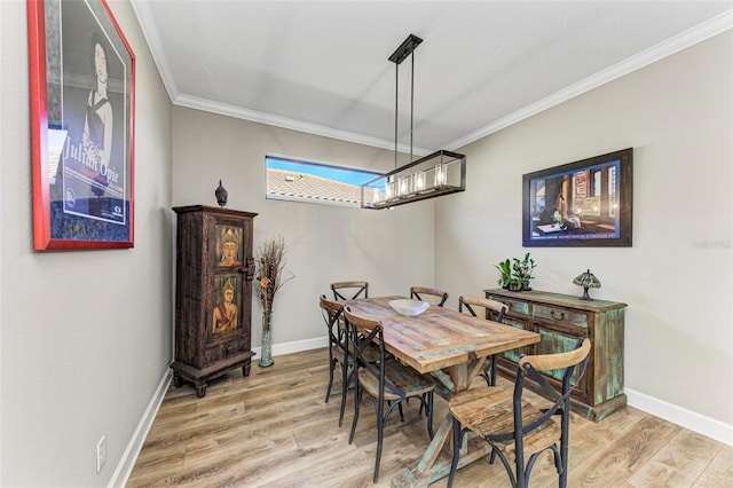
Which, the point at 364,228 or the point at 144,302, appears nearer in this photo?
the point at 144,302

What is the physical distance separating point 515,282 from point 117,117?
11.5ft

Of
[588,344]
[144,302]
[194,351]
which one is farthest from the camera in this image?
[194,351]

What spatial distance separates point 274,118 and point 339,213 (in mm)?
1404

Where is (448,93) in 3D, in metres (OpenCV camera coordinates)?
(0.86, -1.57, 2.89)

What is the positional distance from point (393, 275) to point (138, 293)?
10.0 feet

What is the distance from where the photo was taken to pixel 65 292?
106cm

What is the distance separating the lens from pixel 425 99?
3.00 meters

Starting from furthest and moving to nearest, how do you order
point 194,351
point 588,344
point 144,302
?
point 194,351, point 144,302, point 588,344

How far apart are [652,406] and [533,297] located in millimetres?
1151

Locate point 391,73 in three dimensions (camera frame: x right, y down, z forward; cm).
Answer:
(23, -157, 256)

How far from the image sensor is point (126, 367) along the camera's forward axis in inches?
64.6

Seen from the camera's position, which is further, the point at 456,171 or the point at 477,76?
the point at 456,171

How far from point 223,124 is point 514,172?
3.47 m

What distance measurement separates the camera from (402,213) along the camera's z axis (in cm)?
430

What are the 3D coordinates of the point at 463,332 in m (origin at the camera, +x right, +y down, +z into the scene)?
(0.65, 0.60, 1.87)

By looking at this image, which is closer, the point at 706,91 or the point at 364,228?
the point at 706,91

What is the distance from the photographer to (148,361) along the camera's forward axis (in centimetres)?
206

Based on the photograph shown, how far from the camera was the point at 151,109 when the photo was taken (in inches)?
84.6

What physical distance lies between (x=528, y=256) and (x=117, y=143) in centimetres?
359

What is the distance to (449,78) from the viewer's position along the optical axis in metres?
2.64

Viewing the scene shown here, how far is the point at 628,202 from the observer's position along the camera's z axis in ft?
7.87

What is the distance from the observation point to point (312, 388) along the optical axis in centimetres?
260
